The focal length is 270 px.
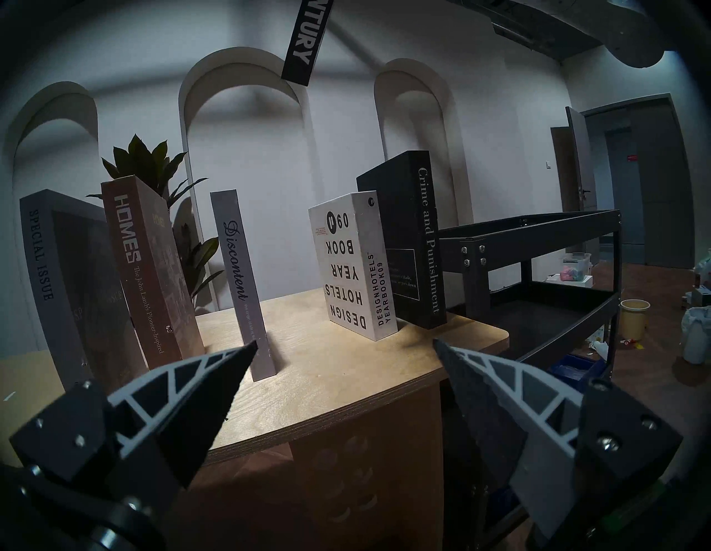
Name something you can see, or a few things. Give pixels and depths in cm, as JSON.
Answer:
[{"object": "black shelf", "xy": [539, 230], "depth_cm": 46.1}]

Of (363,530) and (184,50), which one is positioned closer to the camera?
(363,530)

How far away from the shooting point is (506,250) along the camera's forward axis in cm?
43.2

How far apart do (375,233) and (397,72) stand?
237.9 centimetres

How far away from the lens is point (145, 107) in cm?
130.7

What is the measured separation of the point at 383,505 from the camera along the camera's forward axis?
665 mm

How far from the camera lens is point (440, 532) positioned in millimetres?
460

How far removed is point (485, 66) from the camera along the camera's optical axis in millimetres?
2212

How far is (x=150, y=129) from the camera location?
133.4 centimetres

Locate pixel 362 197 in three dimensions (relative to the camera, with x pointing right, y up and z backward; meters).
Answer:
(0.021, 0.109, -0.381)

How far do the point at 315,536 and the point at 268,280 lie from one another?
1.437m

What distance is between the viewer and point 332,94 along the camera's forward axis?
5.619ft

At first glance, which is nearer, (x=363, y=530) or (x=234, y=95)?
(x=363, y=530)

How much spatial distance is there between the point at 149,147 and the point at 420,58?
6.809 ft

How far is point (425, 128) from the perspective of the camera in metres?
2.225

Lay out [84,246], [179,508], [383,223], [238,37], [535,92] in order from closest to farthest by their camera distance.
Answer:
[84,246] → [383,223] → [179,508] → [238,37] → [535,92]

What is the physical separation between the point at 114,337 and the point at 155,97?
1.694 metres

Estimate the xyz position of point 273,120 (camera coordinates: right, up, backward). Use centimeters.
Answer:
(-50.5, 104.8, -176.6)
